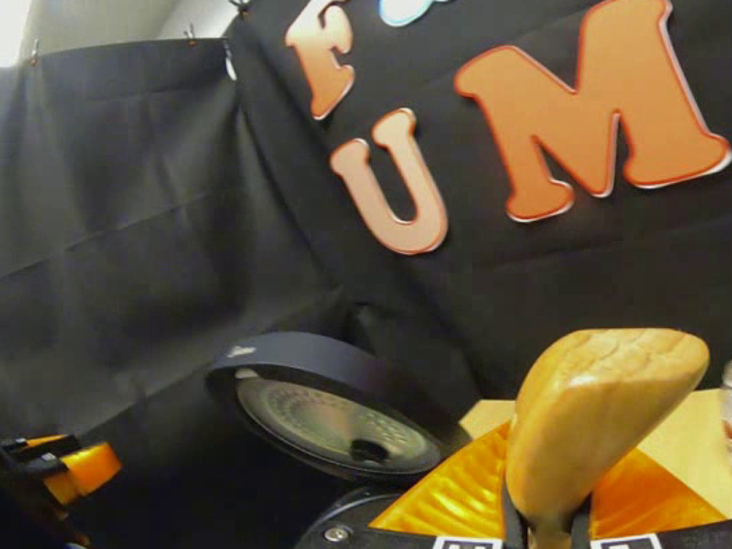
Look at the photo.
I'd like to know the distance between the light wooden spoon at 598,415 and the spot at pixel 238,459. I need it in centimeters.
about 112.4 centimetres

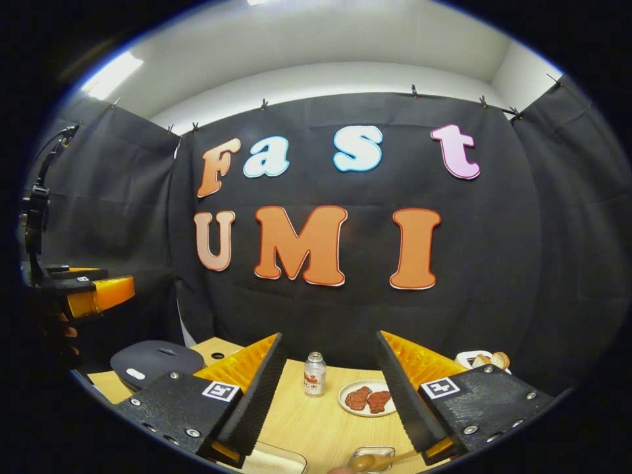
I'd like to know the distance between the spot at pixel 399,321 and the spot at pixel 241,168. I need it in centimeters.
about 95.9 centimetres

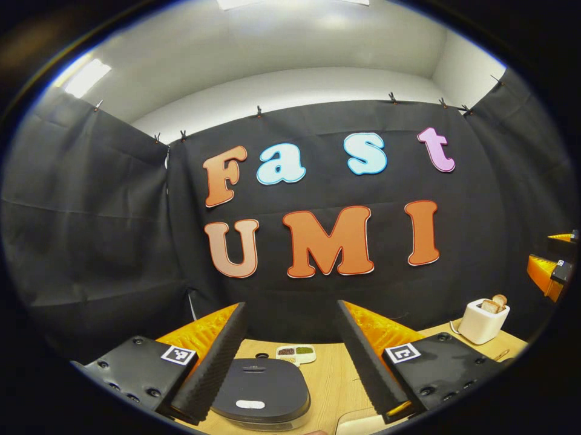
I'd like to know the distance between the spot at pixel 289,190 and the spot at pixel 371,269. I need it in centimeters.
about 51.6 centimetres

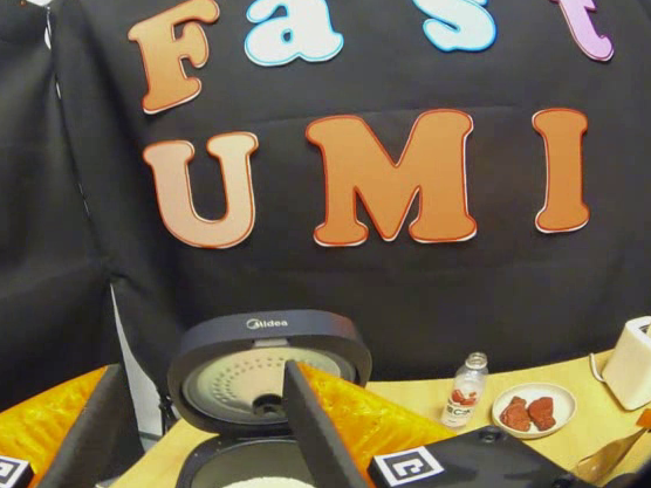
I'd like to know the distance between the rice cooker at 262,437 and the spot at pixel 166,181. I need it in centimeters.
about 76.2 centimetres

